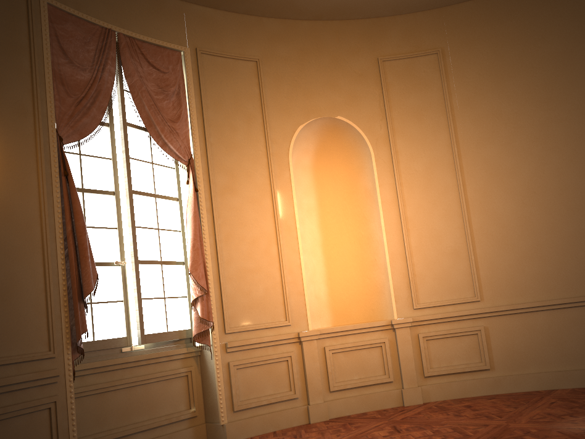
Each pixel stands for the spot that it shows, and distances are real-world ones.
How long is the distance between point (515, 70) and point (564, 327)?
2.76 meters

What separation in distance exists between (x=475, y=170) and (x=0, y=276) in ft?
14.8

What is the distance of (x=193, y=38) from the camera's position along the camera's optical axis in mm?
5599

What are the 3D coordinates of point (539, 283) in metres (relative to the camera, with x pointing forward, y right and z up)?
(5.46, 2.54, -0.65)

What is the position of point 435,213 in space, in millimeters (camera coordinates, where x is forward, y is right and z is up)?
(5846, 1544, 61)

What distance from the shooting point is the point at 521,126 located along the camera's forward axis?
5.73m

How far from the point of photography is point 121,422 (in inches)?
177

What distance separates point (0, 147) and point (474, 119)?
4.48 m

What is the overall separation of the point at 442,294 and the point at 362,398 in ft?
4.51

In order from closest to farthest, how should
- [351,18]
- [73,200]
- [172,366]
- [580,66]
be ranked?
[73,200]
[172,366]
[580,66]
[351,18]

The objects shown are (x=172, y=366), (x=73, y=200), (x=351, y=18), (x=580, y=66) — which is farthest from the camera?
(x=351, y=18)

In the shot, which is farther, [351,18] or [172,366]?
[351,18]

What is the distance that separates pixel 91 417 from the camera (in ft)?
14.2

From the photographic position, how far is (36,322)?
3.87 m

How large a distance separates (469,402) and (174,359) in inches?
113

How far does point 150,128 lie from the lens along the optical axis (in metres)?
5.10

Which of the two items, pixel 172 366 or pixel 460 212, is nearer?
pixel 172 366

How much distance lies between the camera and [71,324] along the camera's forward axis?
421cm

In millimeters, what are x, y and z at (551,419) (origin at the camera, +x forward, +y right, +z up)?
(4078, 2023, -1558)

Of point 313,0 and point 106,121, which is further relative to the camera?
point 313,0

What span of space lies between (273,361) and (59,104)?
9.50 feet

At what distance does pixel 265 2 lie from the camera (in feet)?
19.0

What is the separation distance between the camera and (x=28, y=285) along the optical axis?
3868mm
